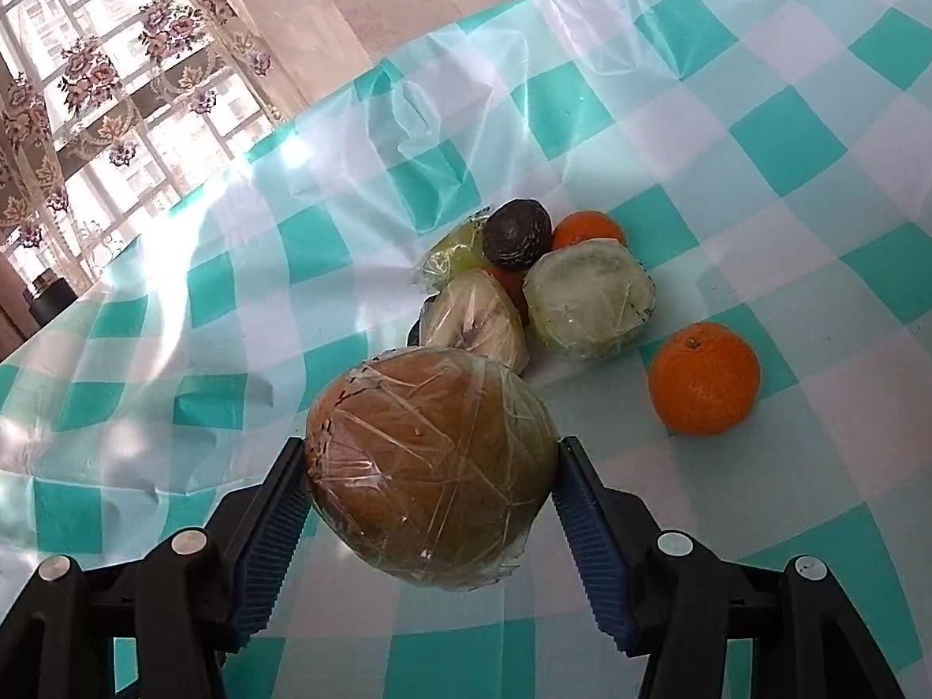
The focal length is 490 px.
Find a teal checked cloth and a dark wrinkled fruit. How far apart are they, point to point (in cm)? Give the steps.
Teal checked cloth: at (814, 115), depth ≈ 19.4 cm
Dark wrinkled fruit: at (520, 229), depth ≈ 24.2 cm
Gap in the image plane ≈ 18.8 cm
Depth gap = 24.2 - 19.4 = 4.8 cm
Distance = √(gap in the image plane² + depth gap²) = √(18.8² + 4.8²) = 19.4 cm
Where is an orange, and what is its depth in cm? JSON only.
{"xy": [704, 375], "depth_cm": 14.0}
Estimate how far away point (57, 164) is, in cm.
77.9
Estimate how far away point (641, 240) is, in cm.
25.6
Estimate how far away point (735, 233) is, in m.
0.218
